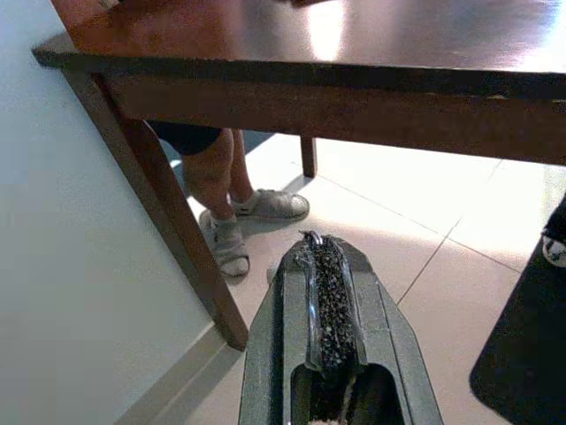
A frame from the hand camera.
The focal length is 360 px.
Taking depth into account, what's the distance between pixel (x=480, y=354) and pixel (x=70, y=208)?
Best guess: 87.5 centimetres.
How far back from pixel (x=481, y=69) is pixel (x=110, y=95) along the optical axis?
Just about 20.9 centimetres.
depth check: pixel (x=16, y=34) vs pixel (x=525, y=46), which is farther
Pixel (x=16, y=34) is further.
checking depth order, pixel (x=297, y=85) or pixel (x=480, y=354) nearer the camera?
Looks like pixel (x=297, y=85).
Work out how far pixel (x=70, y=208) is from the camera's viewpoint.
About 48.5 centimetres from the camera.
